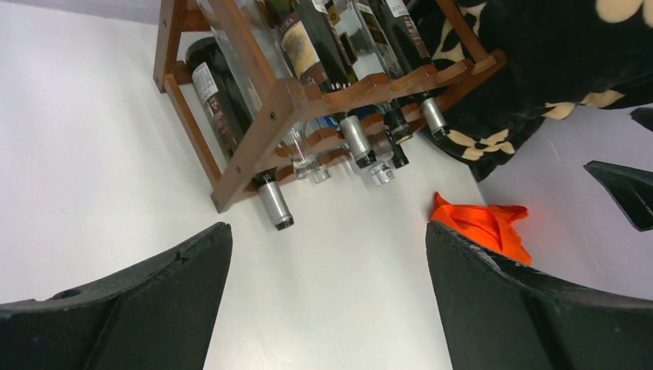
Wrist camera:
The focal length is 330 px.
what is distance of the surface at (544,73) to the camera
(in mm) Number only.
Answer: 478
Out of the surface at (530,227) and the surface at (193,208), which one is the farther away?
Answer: surface at (530,227)
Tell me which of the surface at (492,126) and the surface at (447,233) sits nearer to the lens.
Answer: surface at (447,233)
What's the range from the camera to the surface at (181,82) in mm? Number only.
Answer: 510
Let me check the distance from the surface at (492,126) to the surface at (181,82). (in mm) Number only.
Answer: 553
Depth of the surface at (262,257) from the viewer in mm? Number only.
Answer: 476
